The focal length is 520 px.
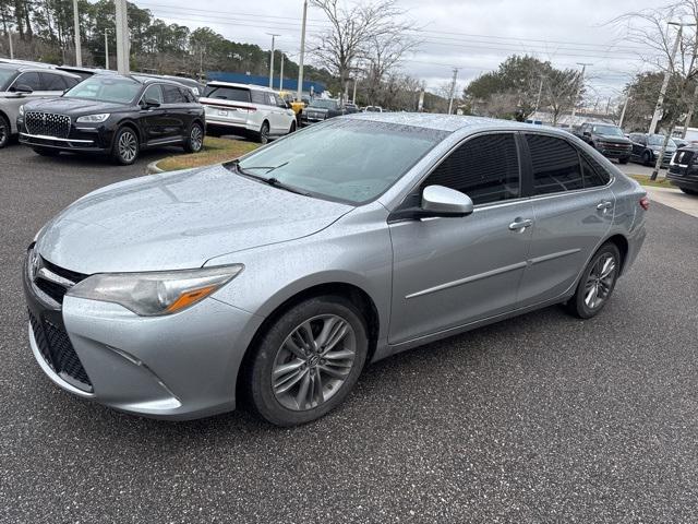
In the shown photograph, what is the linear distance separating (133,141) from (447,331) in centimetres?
856

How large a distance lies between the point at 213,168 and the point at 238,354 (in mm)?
1863

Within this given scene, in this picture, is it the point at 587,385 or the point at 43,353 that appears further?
the point at 587,385

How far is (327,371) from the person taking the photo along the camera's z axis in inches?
109

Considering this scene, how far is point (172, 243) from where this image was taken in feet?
7.68

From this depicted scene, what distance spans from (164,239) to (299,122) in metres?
23.6

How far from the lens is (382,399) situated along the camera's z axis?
304 cm

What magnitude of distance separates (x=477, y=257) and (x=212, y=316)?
1702 millimetres

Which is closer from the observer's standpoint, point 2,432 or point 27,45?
point 2,432

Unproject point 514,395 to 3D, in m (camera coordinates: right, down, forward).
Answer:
(1.01, 0.82, 3.21)

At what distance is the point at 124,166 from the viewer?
992cm

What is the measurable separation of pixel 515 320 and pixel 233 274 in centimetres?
283

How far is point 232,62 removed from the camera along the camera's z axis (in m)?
78.9

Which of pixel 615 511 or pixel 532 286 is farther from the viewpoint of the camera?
pixel 532 286

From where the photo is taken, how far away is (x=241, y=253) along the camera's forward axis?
2.32 meters

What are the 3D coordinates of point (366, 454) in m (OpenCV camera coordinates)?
(0.09, 0.94, 2.56)

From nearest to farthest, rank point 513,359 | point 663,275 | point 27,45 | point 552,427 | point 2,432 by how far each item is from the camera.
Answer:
point 2,432, point 552,427, point 513,359, point 663,275, point 27,45

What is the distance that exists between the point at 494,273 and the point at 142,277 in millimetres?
2141

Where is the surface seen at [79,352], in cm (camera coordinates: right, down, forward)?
(-114, 38, 222)

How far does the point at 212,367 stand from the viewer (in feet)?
7.46

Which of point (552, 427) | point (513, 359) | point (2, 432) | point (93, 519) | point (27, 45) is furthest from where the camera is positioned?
point (27, 45)

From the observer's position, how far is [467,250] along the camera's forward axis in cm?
313

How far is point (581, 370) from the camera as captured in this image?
3605mm
